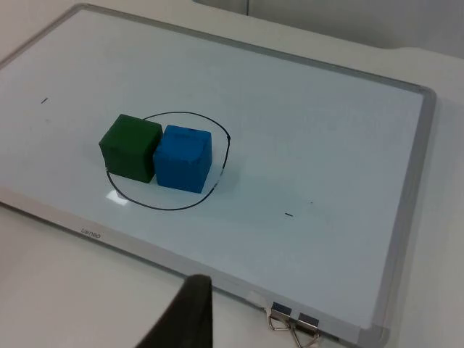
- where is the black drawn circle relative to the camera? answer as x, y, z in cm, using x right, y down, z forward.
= (-8.0, -9.7, 57.9)
